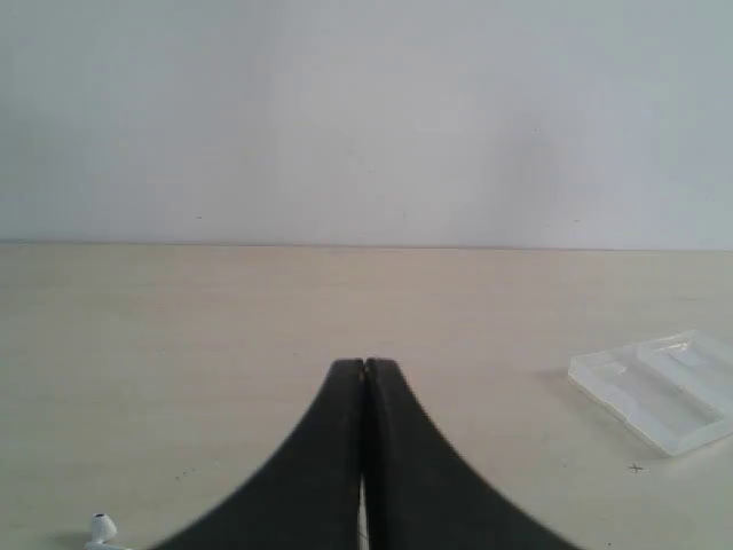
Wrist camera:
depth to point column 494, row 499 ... 70 mm.
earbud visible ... Yes.
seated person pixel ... Not in view.
